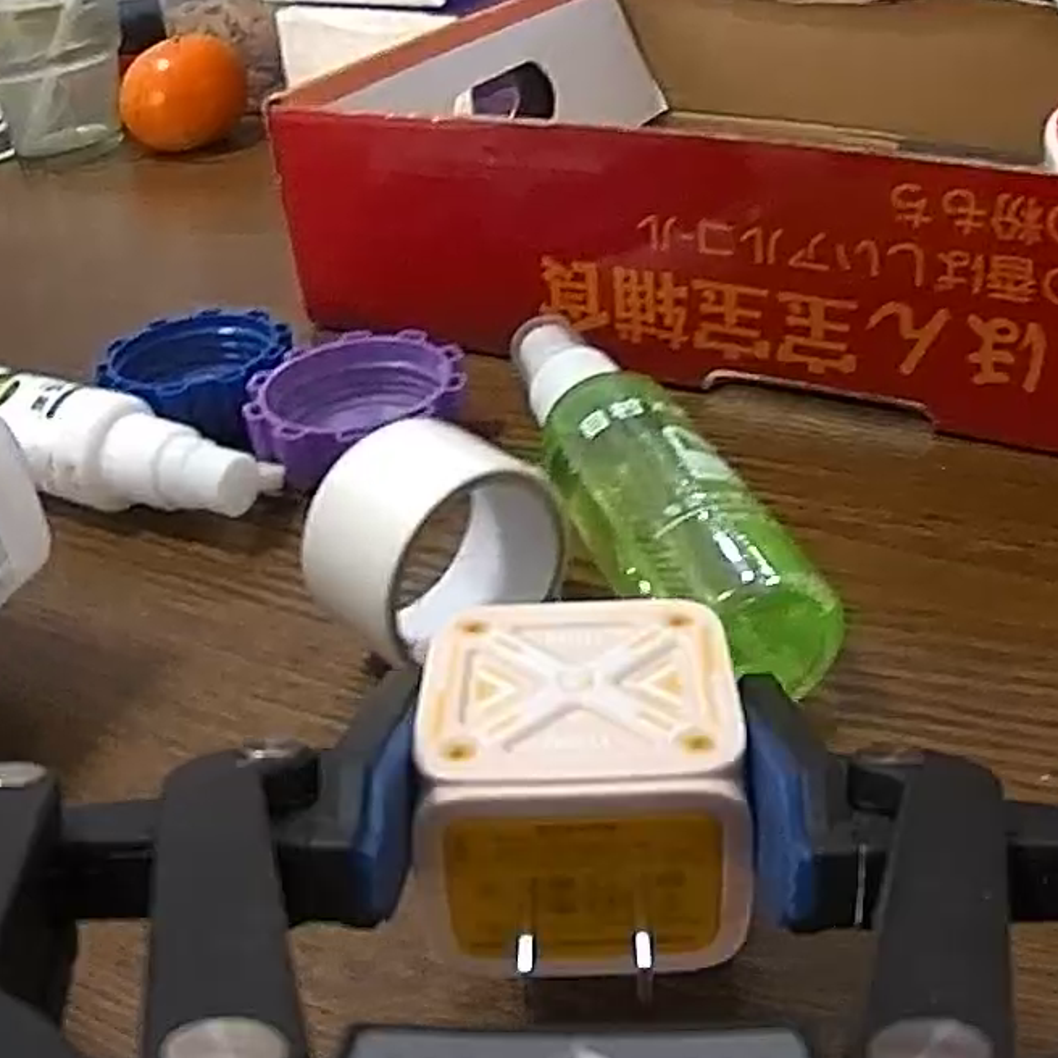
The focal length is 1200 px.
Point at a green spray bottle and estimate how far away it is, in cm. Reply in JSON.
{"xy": [678, 512], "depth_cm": 21.2}
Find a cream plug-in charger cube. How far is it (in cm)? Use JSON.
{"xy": [581, 786], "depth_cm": 11.1}
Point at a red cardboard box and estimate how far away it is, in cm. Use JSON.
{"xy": [903, 302], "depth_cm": 26.9}
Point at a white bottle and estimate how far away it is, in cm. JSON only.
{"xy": [113, 455], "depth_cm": 26.4}
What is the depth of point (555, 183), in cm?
29.5
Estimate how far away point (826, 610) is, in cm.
19.5
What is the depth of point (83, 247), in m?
0.46
